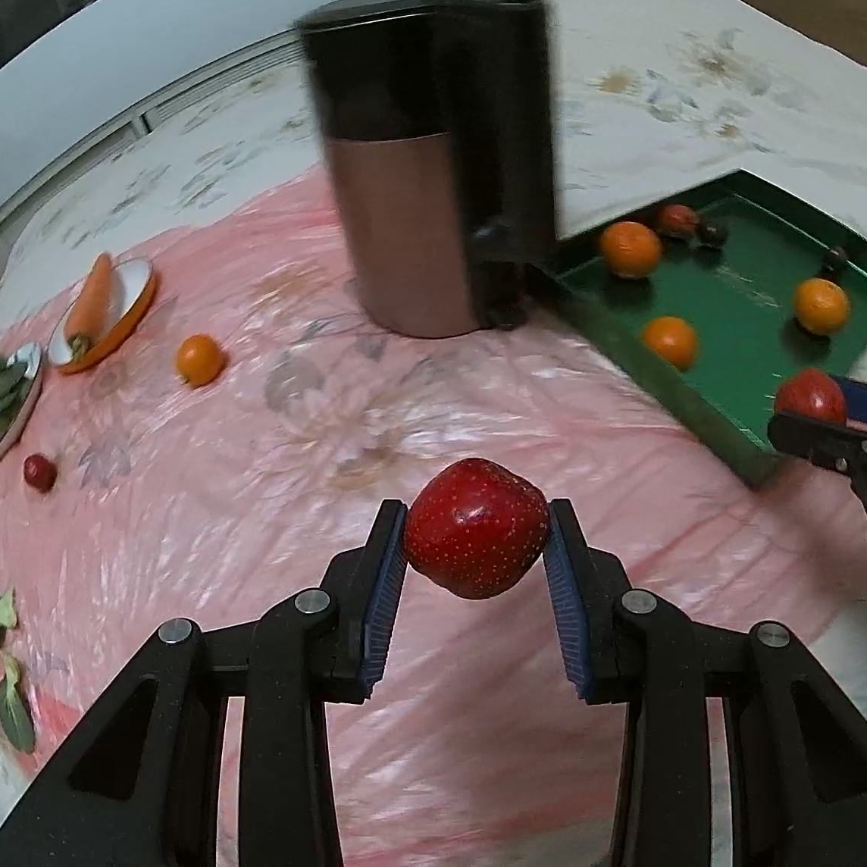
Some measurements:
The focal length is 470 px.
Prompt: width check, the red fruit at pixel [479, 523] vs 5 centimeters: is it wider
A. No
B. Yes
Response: A. No

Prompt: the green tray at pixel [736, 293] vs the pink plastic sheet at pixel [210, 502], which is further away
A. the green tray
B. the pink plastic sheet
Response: A. the green tray

